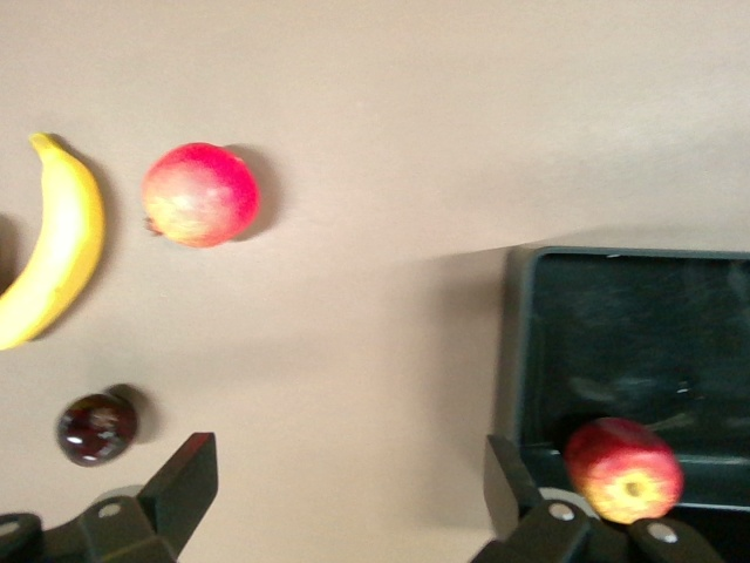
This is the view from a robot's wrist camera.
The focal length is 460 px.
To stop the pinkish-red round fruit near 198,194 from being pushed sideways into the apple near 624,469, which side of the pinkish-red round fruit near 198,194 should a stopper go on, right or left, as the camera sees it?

Right

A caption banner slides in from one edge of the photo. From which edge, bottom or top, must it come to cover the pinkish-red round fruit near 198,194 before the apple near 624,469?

Top

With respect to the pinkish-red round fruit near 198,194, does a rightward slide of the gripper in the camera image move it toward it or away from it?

Away from it

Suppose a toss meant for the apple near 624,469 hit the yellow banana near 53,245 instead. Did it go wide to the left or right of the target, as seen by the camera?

Left

